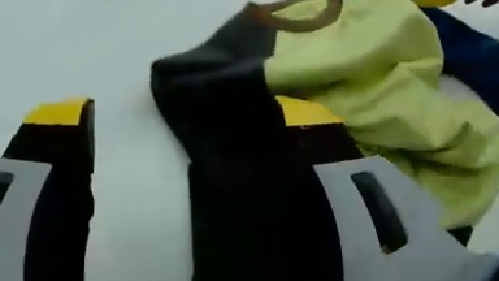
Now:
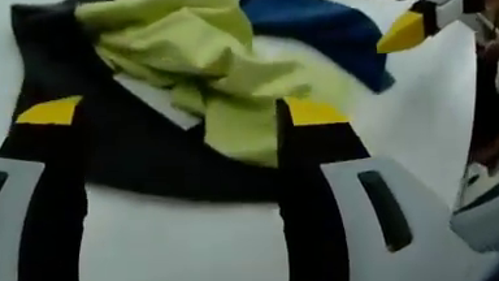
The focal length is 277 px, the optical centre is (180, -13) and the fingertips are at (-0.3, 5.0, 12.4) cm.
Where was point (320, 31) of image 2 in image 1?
[479, 70]
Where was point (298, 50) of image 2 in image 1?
[459, 88]
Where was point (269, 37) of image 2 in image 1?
[443, 77]
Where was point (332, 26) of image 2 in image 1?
[487, 62]
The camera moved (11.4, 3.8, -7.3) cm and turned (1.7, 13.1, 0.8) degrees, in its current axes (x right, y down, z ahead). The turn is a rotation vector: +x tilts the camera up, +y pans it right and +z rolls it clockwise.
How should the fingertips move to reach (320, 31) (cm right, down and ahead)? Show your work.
Same point in image 1: (479, 70)
Lens distortion: too large to triangulate
Depth by eye ≈ 28.8 cm
Right of the camera ≈ 16.1 cm
Down from the camera ≈ 5.2 cm
Offset = (right, down, depth) − fingertips = (16.1, 5.2, 28.8) − (-0.3, 5.0, 12.4) = (16.4, 0.2, 16.4) cm
Between the fingers? no
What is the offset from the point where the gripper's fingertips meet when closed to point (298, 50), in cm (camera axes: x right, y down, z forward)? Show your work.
Same point in image 1: (459, 88)
Lens distortion: too large to triangulate
Depth by eye ≈ 28.4 cm
Right of the camera ≈ 13.1 cm
Down from the camera ≈ 7.0 cm
Offset = (right, down, depth) − fingertips = (13.1, 7.0, 28.4) − (-0.3, 5.0, 12.4) = (13.4, 2.0, 16.0) cm
Between the fingers? no
